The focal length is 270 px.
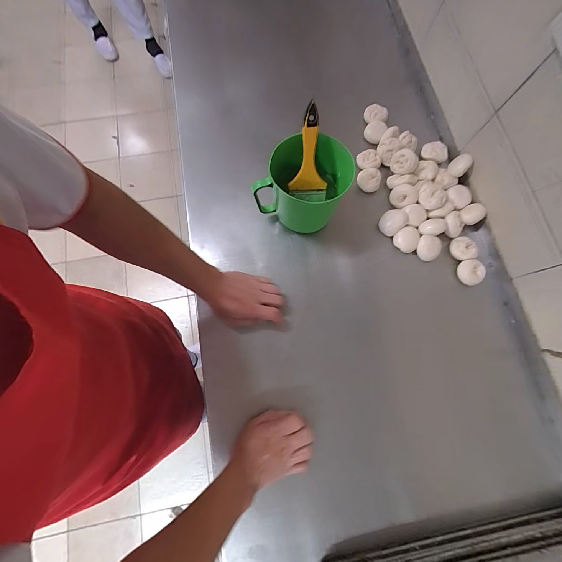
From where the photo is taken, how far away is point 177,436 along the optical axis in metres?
0.55

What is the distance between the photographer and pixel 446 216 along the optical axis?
0.56 meters

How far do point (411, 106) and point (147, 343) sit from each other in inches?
34.85

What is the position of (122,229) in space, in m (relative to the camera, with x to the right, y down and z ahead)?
(-0.235, -0.076, 0.400)

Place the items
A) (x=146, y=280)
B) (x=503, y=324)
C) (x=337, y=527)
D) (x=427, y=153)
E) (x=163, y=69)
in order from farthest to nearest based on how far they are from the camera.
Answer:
(x=163, y=69) > (x=146, y=280) > (x=427, y=153) > (x=503, y=324) > (x=337, y=527)

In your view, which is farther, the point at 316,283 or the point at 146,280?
the point at 146,280

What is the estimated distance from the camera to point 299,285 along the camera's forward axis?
55.3 centimetres

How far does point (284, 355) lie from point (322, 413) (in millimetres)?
121

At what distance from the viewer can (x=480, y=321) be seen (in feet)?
1.85

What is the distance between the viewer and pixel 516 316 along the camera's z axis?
528 millimetres

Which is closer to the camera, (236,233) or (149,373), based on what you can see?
(149,373)

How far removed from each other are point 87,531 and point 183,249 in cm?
141.8

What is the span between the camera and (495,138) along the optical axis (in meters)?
0.54

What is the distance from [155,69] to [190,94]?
0.91 m

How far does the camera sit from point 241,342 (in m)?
0.51

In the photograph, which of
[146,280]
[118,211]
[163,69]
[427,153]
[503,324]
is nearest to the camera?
[118,211]

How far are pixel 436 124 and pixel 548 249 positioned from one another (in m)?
0.41

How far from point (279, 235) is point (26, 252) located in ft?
1.36

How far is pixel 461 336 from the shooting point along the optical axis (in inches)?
23.11

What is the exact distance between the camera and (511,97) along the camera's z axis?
48.6cm

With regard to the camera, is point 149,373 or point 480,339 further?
point 480,339

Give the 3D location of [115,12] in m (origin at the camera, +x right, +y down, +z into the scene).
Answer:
(-1.058, -1.719, 1.734)

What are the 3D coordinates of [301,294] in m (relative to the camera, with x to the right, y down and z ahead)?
(0.042, 0.027, 0.549)
